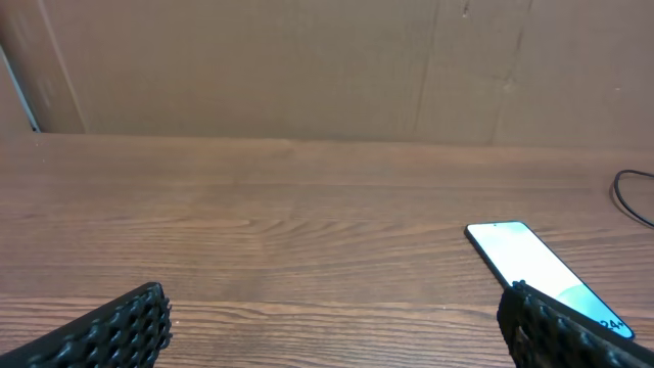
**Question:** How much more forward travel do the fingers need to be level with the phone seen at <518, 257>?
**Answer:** 203 millimetres

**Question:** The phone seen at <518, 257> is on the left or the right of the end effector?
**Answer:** Right

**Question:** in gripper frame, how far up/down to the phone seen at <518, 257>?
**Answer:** 145 millimetres down

